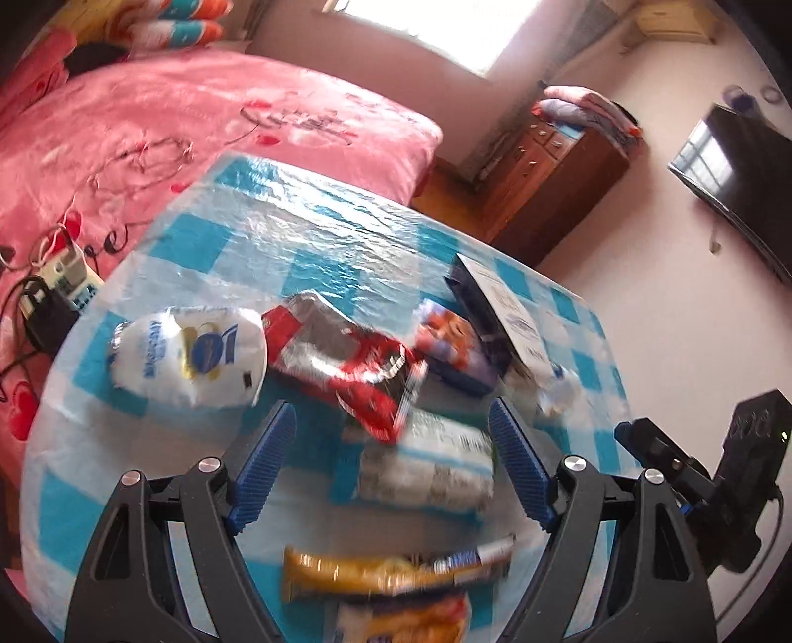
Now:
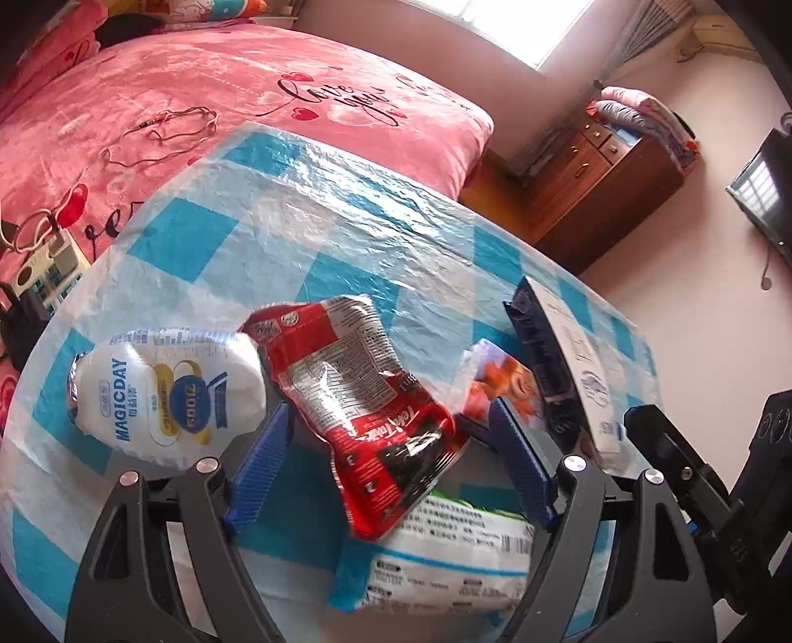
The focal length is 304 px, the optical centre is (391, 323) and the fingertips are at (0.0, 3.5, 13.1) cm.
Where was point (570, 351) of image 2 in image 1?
[497, 302]
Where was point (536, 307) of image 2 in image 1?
[467, 275]
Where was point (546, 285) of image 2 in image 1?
[480, 262]
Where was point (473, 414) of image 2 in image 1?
[423, 347]
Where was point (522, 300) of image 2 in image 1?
[457, 273]
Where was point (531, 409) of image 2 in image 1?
[470, 345]
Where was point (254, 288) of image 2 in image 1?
[254, 274]
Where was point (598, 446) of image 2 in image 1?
[529, 368]
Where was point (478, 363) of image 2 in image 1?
[423, 315]
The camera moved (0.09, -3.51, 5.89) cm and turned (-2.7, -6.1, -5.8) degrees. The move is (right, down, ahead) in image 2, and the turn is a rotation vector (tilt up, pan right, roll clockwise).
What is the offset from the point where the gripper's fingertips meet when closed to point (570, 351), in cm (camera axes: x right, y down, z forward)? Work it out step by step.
Same point in image 1: (497, 302)
Lens distortion: too large to triangulate
Depth by eye: about 16.1 cm
Right of the camera: about 10.8 cm
Down from the camera: about 1.7 cm
From the fingertips = (right, down, depth) - fingertips = (10.8, 1.7, 16.1) - (0.0, 3.5, 13.1) = (10.8, -1.8, 3.0) cm
Is that point where the fingertips would close? no
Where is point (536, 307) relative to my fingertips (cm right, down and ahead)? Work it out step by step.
Same point in image 1: (467, 275)
Lens distortion: small
Without the rotation = (467, 275) rotated by (2.7, 6.1, 5.8) degrees = (509, 268)
Disparity in y = 268 - 307 = -39 px
Pixels from centre = 268 - 323 = -55 px
Depth = (focal length * move down - pixels from centre * move ahead) / disparity = (304 * (-3.51) - (-55) * 5.89) / (-39) = (-1067.04 - (-323.95)) / (-39) = -743.09 / (-39) = 19.1 cm
Right of the camera: about 9.9 cm
Down from the camera: about -1.1 cm
From the fingertips = (right, down, depth) - fingertips = (9.9, -1.1, 19.1) - (0.0, 3.5, 13.1) = (9.9, -4.6, 6.0) cm
Is that point where the fingertips would close? no
